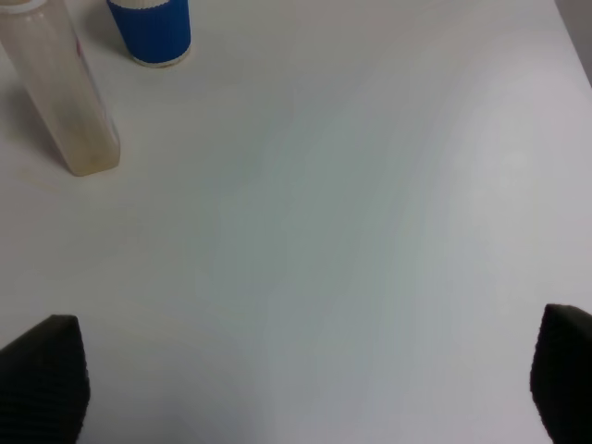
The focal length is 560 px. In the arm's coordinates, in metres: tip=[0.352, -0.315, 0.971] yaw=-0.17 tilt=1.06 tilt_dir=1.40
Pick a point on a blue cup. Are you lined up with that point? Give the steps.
Blue cup: pixel (153, 30)
Spot straight below the gripper: below the picture
Gap right in the picture: about -0.118 m
Gap up in the picture: about 0.361 m
Picture right, in the arm's axes = (cos(yaw), sin(yaw)) = (cos(-0.17), sin(-0.17)) = (0.986, -0.169)
Picture up, in the arm's axes = (-sin(yaw), cos(yaw)) = (0.169, 0.986)
Move = gap right * picture right + gap up * picture up = -0.118 * (0.986, -0.169) + 0.361 * (0.169, 0.986) = (-0.055, 0.376) m
New position = tip + move = (0.352, -0.315) + (-0.055, 0.376) = (0.297, 0.061) m
Length of the move = sqrt((-0.055)^2 + 0.376^2) = 0.380 m
Lined up (within 0.02 m)? 0.380 >= 0.02, so no
